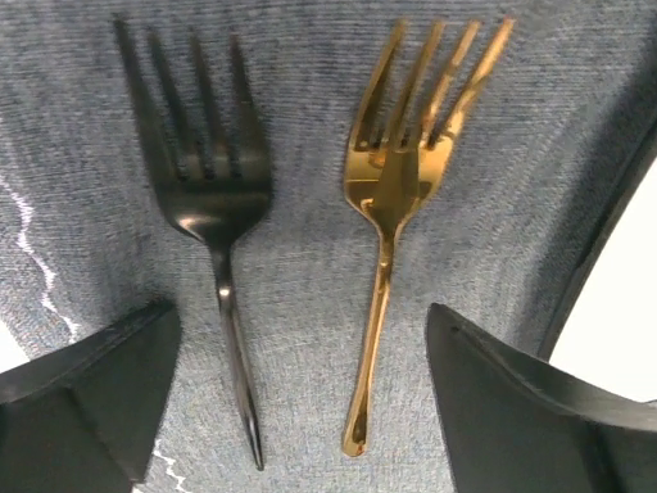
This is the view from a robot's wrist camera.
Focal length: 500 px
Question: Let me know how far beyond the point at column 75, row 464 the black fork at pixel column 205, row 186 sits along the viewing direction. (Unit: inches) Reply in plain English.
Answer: Depth difference is 1.0 inches.

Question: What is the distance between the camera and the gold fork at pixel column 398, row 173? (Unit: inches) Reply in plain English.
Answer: About 4.6 inches.

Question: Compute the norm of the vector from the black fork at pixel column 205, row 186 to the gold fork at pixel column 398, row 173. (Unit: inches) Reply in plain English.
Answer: About 1.7 inches, straight-line.

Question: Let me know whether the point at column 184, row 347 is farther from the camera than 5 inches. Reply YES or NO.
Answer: YES

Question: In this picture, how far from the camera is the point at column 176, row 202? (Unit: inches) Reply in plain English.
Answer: Depth: 4.4 inches.

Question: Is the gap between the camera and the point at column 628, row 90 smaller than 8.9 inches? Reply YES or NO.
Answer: YES

